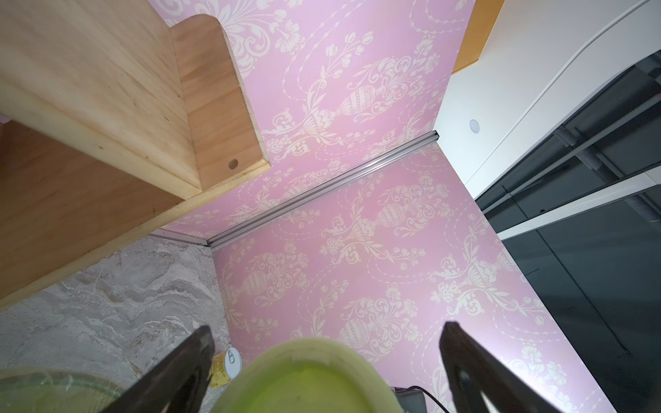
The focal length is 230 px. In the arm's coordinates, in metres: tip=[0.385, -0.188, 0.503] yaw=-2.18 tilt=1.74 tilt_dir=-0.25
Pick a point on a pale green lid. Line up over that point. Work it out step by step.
Pale green lid: pixel (304, 379)
Going straight down, the gripper lands at: (319, 338)
Error right in the image ~ 0.004 m
Error up in the image ~ -0.012 m
Image right, in the arm's axes = (cos(yaw), sin(yaw)) = (cos(-2.18), sin(-2.18)) = (-0.572, -0.820)
Image up, in the arm's axes = (-sin(yaw), cos(yaw)) = (0.820, -0.572)
Move = error right * image right + error up * image up = 0.004 * (-0.572, -0.820) + (-0.012) * (0.820, -0.572) = (-0.012, 0.004) m
Goal = tip + move = (0.385, -0.188) + (-0.012, 0.004) = (0.373, -0.184) m
Length of the move = sqrt((-0.012)**2 + 0.004**2) = 0.013 m
Lined up before the move (within 0.02 m)? 0.013 < 0.02, so yes
